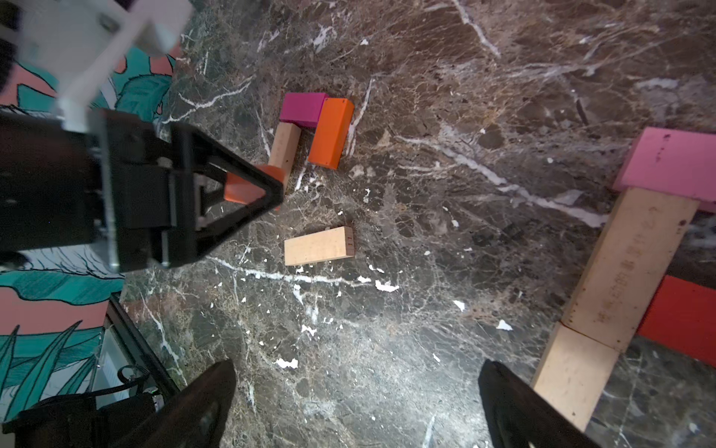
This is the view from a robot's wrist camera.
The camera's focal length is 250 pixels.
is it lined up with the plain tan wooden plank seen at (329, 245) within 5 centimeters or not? Yes.
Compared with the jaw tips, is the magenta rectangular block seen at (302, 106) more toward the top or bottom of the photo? Top.
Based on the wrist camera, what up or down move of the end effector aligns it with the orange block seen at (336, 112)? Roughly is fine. Up 7 centimeters.
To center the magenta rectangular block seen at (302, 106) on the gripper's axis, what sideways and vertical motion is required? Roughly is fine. Left 6 centimeters; up 8 centimeters.
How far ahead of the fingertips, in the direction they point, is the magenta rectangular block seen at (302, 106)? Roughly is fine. 23 centimeters.
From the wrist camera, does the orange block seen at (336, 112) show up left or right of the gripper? Left.
